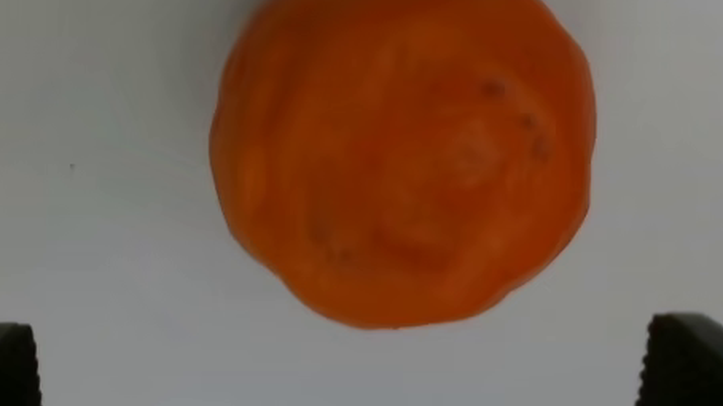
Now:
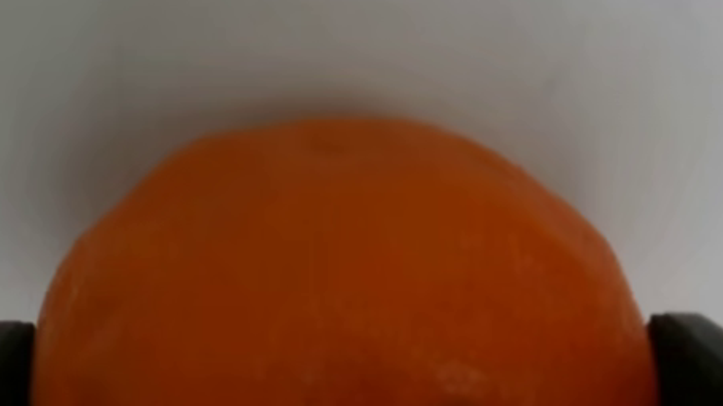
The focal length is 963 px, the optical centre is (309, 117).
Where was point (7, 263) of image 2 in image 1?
[196, 17]
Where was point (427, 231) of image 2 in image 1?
[492, 2]
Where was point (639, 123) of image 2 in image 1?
[600, 22]
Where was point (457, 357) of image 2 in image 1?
[498, 61]
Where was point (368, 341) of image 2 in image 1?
[455, 42]
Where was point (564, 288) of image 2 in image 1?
[556, 52]
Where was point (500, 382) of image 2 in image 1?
[517, 80]
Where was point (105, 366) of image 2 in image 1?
[307, 30]
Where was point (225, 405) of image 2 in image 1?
[374, 55]
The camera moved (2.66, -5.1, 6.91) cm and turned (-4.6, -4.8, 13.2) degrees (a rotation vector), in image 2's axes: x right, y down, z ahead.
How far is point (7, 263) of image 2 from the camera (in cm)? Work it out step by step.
In image 1: (196, 17)
Lens distortion: small
Corrected for the turn = (196, 17) rotated by (4.6, 4.8, -13.2) degrees = (247, -41)
Parallax in y = -41 - 263 = -304 px
Pixels from centre = -41 - 117 = -158 px
Depth = (focal length · move down - pixels from centre · move ahead) / parallax = (963 · (-5.1) - (-158) · 6.91) / (-304) = (-4911.3 - (-1091.78)) / (-304) = -3819.52 / (-304) = 12.6 cm
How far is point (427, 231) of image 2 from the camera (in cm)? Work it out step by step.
In image 1: (492, 2)
Lens distortion: small
Corrected for the turn = (492, 2) rotated by (4.6, 4.8, -13.2) degrees = (538, -129)
Parallax in y = -129 - 231 = -360 px
Pixels from centre = -129 - 117 = -246 px
Depth = (focal length · move down - pixels from centre · move ahead) / parallax = (963 · (-5.1) - (-246) · 6.91) / (-360) = (-4911.3 - (-1699.86)) / (-360) = -3211.44 / (-360) = 8.9 cm
